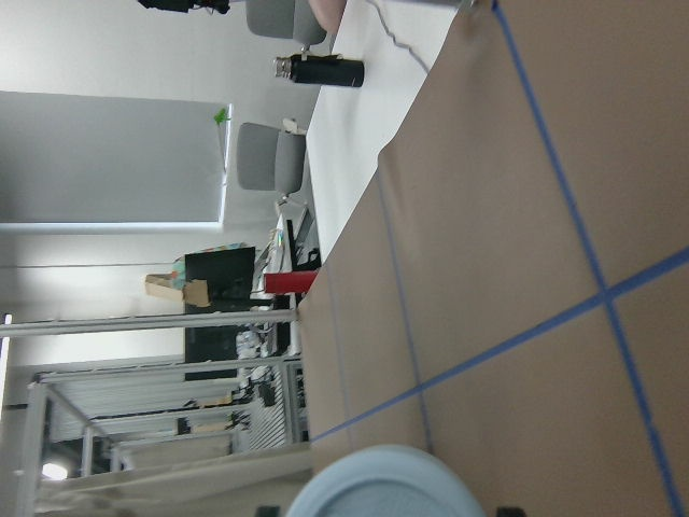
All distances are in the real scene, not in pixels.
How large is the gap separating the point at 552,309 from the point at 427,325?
271 millimetres

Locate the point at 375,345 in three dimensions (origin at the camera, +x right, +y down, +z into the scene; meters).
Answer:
(0.056, 0.169, 0.949)

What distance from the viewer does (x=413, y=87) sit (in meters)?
1.001

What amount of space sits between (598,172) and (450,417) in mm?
392

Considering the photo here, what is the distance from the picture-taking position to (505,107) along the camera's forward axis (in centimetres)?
54.8

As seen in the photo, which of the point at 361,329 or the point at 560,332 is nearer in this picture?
the point at 560,332

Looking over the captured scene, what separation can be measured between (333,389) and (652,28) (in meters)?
1.027

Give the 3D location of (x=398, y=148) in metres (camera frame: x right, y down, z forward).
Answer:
(0.088, -0.180, 0.824)

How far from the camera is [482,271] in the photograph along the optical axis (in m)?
0.598

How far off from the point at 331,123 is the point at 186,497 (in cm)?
142.6

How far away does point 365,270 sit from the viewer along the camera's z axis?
0.995m

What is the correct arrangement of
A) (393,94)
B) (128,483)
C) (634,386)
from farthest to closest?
(128,483), (393,94), (634,386)

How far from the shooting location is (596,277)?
431 mm

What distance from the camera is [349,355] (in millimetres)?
1104

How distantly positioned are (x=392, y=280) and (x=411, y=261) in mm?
88

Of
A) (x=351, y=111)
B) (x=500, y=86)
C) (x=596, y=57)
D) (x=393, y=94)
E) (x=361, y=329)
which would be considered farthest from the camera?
(x=351, y=111)

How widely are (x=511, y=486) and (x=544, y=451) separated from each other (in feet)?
0.258

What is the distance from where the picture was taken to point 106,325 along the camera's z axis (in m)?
1.450

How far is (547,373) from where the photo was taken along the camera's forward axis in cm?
49.5

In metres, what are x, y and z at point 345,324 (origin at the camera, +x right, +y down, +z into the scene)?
(-0.002, 0.154, 1.126)

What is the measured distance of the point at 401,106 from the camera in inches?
41.95

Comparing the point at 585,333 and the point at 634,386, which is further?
the point at 585,333
